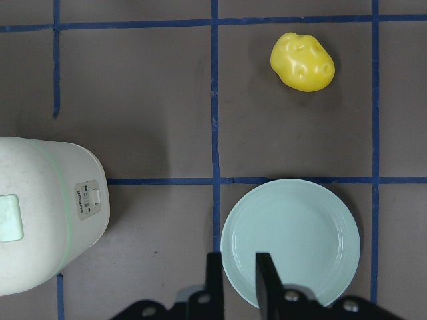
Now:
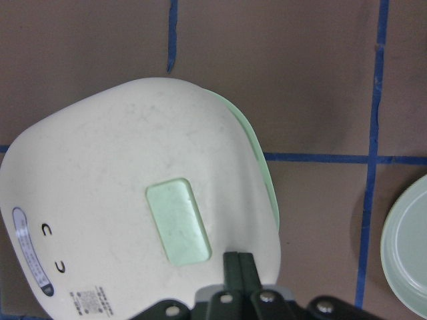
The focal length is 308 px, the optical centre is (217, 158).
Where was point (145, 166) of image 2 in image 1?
out of view
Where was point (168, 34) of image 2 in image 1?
[53, 89]
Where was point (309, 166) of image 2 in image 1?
[167, 188]
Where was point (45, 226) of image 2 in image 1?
out of view
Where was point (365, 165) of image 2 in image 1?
[211, 185]
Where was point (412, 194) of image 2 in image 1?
[243, 207]
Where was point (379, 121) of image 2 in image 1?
[218, 150]
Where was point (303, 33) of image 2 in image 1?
[156, 85]
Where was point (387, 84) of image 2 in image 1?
[222, 122]
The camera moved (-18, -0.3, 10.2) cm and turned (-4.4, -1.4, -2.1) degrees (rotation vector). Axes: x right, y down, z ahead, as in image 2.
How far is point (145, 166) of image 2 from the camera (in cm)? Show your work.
In image 1: out of view, so can't triangulate
Depth ≈ 18.2 cm
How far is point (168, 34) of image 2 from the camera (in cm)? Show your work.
In image 1: (53, 89)
Lens distortion: small
With the camera's turn undone = (53, 89) rotated by (4.4, 1.4, 2.1) degrees = (62, 59)
Disparity in x = 62 - 168 = -106 px
Pixels from centre = 62 - 217 = -155 px
Depth = (focal length * move right - pixels from centre * move ahead) / disparity = (308 * (-18) - (-155) * 10.2) / (-106) = (-5544 - (-1581)) / (-106) = -3963 / (-106) = 37.4 cm
